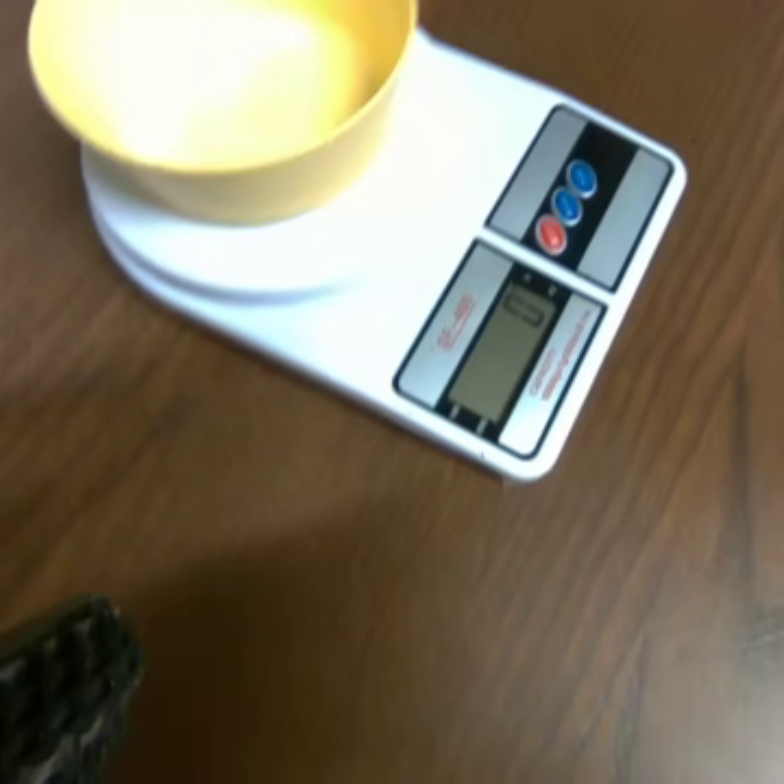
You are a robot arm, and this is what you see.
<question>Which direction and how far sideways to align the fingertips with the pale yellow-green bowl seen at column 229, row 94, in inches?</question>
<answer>3.4 inches to the left.</answer>
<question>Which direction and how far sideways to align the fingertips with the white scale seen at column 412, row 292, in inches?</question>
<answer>0.8 inches to the left.</answer>
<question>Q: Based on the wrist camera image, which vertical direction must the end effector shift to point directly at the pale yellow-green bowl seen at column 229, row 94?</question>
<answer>Up.</answer>
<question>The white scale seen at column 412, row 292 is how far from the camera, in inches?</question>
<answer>Around 10.0 inches.</answer>
